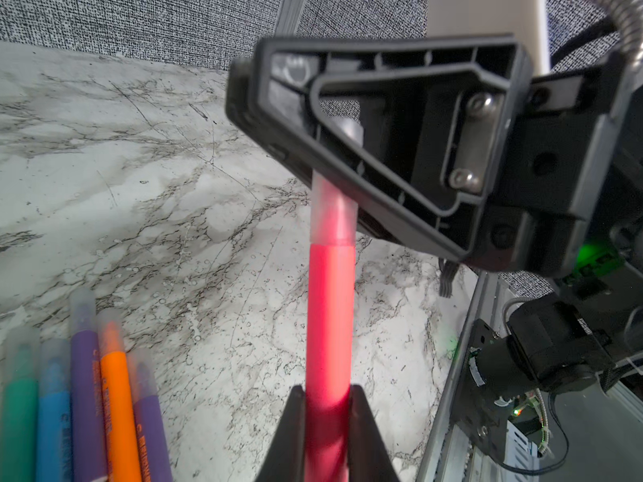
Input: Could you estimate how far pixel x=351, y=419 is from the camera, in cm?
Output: 7.6 cm.
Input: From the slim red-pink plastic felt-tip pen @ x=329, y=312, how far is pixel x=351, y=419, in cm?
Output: 2.8 cm.
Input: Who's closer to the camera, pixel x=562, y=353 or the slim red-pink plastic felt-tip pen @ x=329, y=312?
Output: The slim red-pink plastic felt-tip pen @ x=329, y=312.
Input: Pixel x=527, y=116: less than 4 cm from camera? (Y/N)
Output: N.
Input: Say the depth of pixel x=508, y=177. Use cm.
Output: 9.1 cm.
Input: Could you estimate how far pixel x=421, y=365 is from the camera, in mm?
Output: 342 mm.
